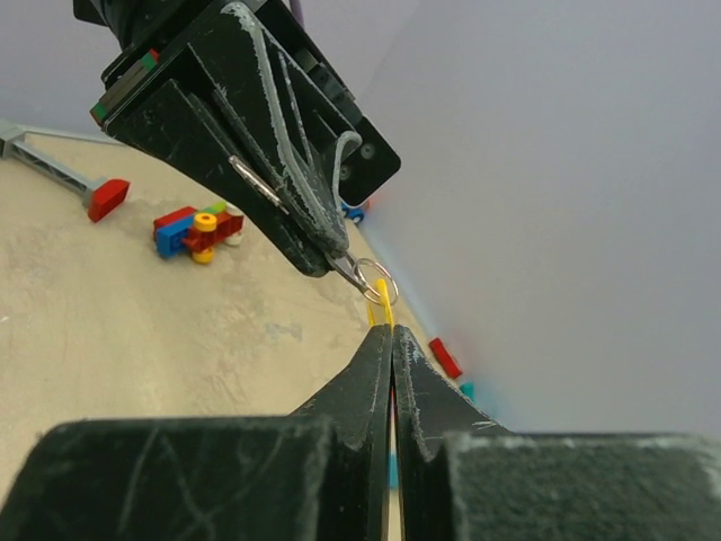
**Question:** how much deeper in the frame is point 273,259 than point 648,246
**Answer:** Just about 14.8 cm.

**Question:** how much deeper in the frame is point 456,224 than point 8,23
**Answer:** Just about 20.3 cm.

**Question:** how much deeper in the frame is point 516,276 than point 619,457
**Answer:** Just about 70.6 cm.

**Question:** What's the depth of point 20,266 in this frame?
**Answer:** It's about 53.6 cm away.

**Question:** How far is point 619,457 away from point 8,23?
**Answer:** Just about 78.4 cm.

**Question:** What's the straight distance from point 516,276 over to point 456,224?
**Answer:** Straight line: 13.9 cm.

